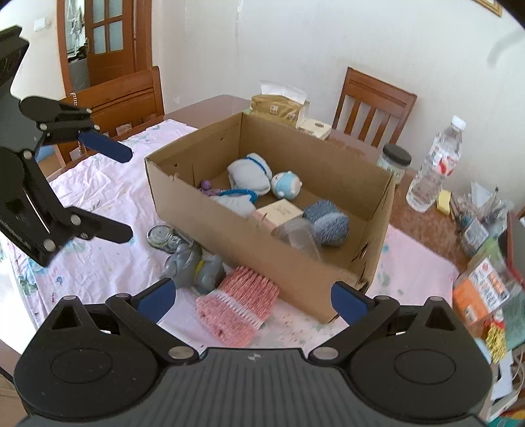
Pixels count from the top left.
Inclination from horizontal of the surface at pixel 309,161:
89 deg
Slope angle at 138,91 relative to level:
77 deg
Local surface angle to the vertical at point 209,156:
1 deg
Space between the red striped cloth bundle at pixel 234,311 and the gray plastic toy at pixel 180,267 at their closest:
0.02 meters
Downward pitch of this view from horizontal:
44 deg
